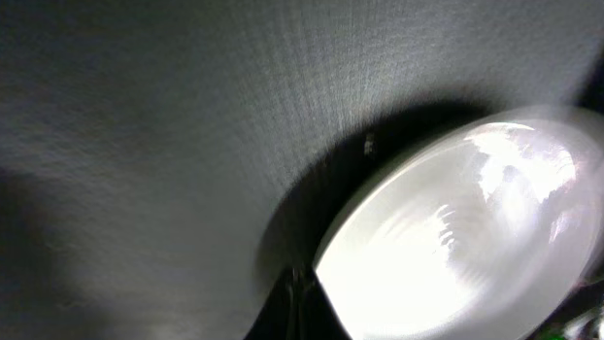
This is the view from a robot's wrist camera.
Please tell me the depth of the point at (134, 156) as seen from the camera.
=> around 107 millimetres
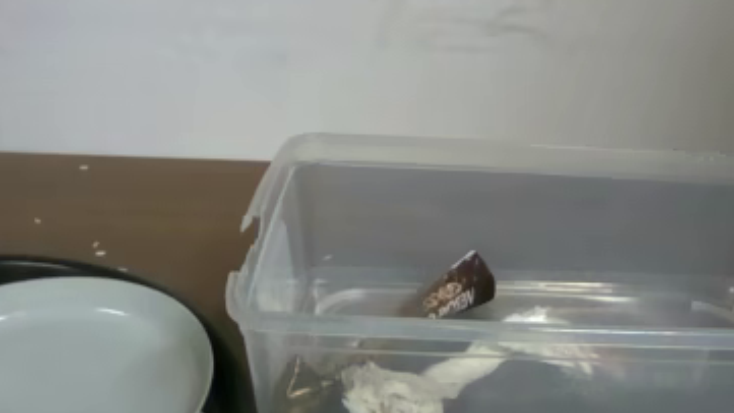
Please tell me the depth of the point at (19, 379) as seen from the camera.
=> around 356 millimetres
